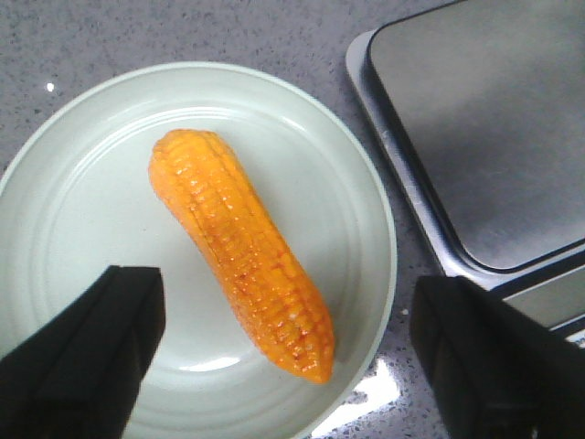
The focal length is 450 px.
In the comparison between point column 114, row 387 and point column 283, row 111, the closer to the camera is point column 114, row 387.
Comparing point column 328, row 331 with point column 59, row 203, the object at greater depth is point column 59, row 203.
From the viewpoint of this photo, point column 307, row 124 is 24.8 cm away.
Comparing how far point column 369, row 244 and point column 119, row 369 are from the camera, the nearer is point column 119, row 369.
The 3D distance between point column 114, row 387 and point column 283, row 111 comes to 19.3 cm.
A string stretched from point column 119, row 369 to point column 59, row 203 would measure 18.8 cm.
